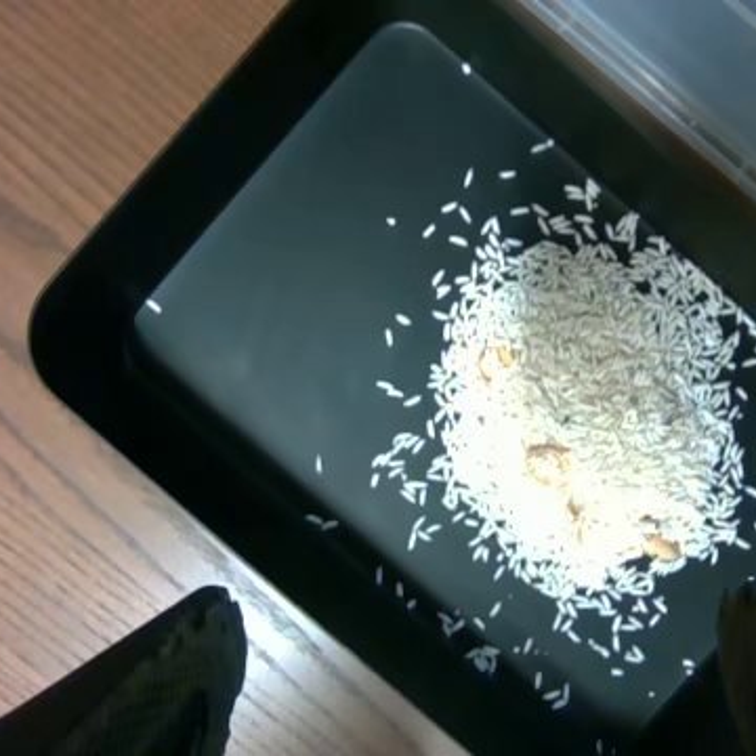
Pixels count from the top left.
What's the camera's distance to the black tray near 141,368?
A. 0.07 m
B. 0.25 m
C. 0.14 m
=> B
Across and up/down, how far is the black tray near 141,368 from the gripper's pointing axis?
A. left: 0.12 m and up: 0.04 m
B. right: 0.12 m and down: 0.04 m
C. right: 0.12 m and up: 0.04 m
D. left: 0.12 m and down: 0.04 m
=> D
